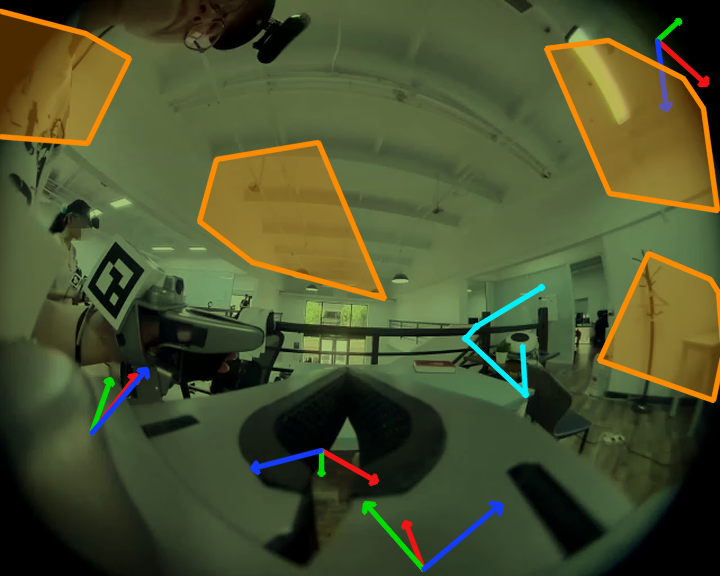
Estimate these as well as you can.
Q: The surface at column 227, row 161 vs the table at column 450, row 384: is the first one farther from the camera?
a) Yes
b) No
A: a)
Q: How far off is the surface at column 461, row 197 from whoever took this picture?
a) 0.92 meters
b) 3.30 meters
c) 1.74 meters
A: b)
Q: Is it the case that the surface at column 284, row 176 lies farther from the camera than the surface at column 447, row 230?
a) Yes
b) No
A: b)
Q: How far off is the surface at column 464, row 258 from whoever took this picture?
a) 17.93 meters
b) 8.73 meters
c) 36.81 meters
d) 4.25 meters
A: d)
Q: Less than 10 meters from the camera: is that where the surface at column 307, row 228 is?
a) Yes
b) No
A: a)
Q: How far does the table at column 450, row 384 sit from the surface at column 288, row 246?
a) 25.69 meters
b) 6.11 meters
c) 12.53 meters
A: b)
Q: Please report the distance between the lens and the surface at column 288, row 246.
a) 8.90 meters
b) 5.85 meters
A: b)
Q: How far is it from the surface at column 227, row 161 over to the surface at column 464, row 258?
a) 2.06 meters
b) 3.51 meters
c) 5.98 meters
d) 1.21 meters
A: c)
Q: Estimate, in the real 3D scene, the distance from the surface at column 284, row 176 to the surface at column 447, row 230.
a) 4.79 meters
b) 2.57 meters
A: a)
